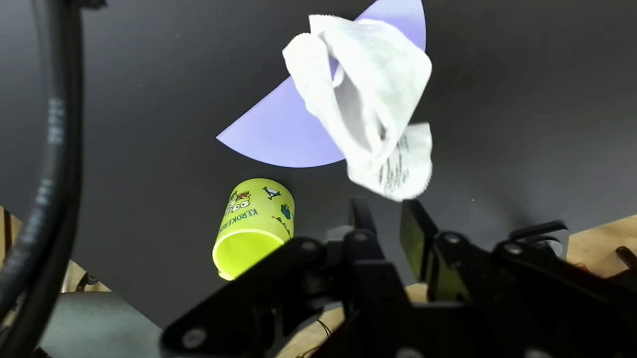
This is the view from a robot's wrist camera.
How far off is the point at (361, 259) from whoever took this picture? around 110 millimetres
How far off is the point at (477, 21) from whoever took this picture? around 356 millimetres
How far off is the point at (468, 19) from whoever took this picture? around 355 millimetres
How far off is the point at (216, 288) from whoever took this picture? around 581 millimetres
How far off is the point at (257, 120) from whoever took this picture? around 411 millimetres
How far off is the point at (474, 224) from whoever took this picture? around 514 millimetres
